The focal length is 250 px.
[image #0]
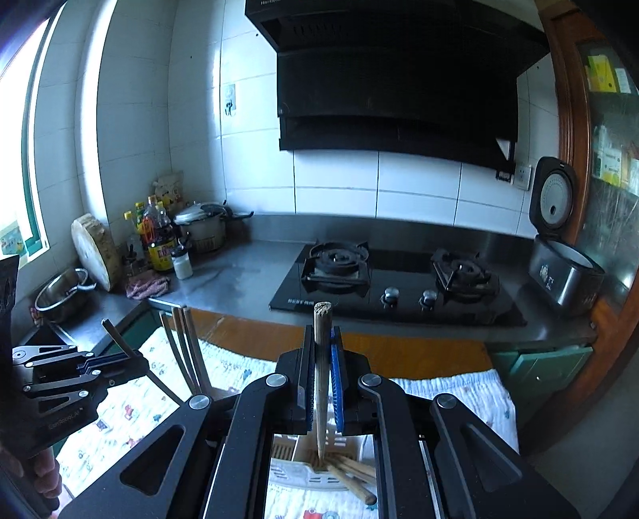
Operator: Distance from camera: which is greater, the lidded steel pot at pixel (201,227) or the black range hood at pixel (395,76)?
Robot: The lidded steel pot
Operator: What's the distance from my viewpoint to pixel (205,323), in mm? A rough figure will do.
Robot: 552mm
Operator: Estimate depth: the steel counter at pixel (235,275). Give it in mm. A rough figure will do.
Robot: 787mm
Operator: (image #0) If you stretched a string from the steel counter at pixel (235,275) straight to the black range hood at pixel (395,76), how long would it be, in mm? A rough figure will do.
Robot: 862mm
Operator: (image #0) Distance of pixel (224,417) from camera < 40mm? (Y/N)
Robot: N
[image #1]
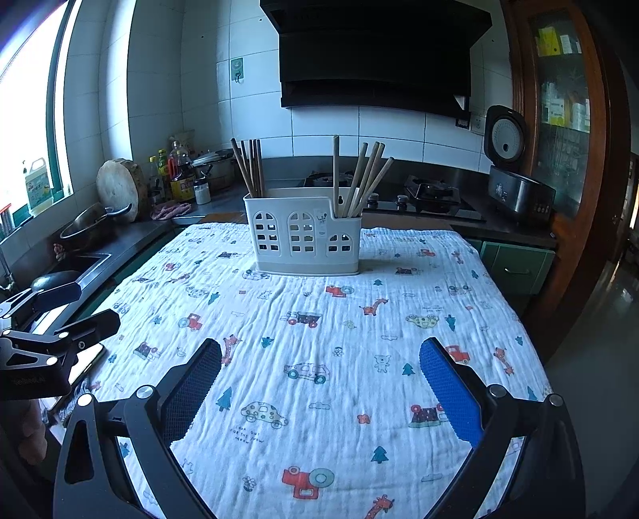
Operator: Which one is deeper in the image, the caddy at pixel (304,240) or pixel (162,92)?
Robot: Pixel (162,92)
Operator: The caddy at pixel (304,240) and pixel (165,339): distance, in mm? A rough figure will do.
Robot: 272mm
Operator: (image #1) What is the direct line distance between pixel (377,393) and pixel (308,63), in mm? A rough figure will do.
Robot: 1193mm
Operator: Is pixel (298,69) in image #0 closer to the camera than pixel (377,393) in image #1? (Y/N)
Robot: N
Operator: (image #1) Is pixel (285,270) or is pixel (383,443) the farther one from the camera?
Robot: Pixel (285,270)
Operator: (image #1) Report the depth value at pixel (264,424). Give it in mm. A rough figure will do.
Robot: 210mm
